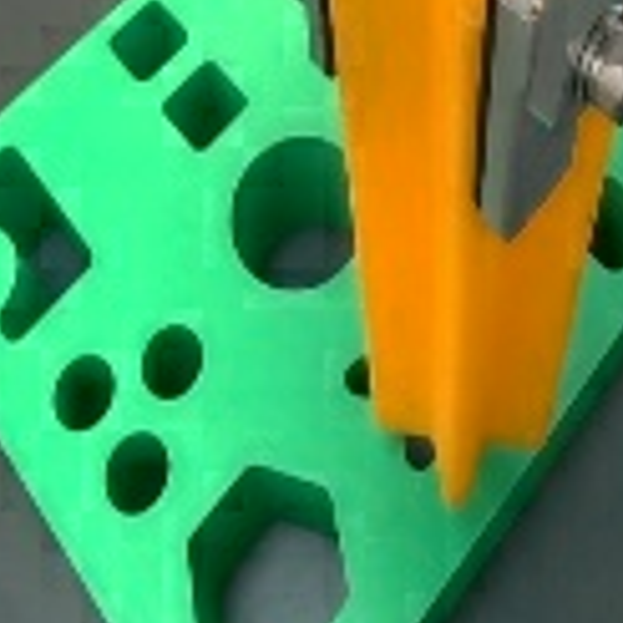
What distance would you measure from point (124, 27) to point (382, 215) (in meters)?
0.215

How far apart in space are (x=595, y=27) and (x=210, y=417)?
191mm

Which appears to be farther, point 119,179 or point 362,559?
point 119,179

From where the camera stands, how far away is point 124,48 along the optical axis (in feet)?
1.144

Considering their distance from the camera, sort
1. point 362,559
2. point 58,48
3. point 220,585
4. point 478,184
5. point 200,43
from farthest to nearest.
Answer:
1. point 58,48
2. point 200,43
3. point 220,585
4. point 362,559
5. point 478,184

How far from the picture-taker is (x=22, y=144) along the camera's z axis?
0.328 m

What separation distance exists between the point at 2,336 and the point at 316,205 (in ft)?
0.425

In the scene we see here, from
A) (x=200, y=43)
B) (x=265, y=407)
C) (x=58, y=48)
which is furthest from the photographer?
(x=58, y=48)

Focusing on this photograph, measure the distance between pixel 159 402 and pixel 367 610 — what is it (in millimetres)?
90

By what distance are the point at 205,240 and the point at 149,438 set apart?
59 mm

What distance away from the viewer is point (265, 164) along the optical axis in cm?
31.7

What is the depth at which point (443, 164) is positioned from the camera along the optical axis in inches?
5.69

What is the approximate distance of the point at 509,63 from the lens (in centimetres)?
11.2

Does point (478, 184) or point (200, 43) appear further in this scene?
point (200, 43)

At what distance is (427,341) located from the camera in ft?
0.630

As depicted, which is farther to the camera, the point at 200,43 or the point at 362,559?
the point at 200,43

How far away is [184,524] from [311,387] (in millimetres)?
53

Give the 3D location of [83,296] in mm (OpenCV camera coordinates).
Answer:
(-83, -5, 299)

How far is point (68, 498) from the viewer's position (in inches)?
10.69

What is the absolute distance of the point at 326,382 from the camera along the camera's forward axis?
275 mm

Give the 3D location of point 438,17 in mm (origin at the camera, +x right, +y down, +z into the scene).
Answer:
(21, -37, 129)

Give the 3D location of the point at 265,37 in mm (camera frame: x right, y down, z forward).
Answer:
(-19, -86, 332)

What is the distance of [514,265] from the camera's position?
6.33 inches
